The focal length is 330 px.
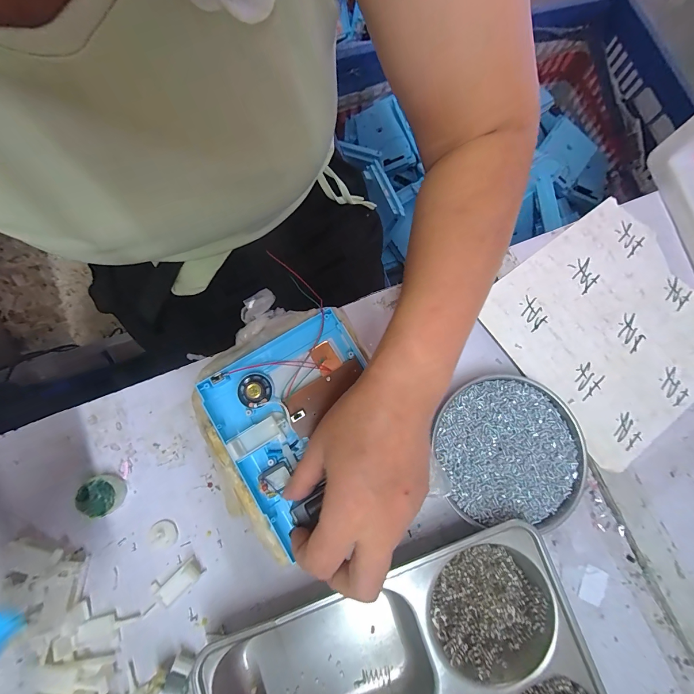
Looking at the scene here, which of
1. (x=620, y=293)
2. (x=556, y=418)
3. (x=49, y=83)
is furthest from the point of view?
(x=620, y=293)

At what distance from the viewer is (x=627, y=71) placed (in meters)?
0.82

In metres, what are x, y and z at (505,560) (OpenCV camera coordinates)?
(0.133, 0.179, 0.277)

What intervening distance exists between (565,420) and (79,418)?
1.481 feet

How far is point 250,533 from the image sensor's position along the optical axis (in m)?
0.29

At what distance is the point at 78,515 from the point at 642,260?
61.6 centimetres

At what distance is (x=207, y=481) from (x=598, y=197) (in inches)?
43.52

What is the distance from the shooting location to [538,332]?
0.33 metres

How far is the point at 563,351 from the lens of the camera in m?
0.33

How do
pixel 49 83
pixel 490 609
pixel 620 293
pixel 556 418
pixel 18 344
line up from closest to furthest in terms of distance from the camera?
pixel 49 83 < pixel 490 609 < pixel 556 418 < pixel 620 293 < pixel 18 344

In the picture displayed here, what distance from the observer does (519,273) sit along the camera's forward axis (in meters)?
0.35

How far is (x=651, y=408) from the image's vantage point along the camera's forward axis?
0.32 m

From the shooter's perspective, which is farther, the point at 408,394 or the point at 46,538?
the point at 46,538

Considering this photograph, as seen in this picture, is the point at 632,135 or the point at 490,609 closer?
the point at 490,609

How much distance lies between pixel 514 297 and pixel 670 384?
176mm

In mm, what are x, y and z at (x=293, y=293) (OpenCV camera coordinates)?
(-64, -64, 394)

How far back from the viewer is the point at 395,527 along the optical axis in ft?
0.64

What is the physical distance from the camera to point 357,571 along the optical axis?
0.19m

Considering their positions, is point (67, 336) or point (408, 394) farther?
point (67, 336)

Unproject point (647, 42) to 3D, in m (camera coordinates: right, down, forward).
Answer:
(0.711, -0.722, 0.780)

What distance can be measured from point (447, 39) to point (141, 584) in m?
0.46

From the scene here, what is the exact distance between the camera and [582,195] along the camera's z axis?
2.928 feet

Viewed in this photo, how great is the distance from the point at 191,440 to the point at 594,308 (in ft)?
1.39
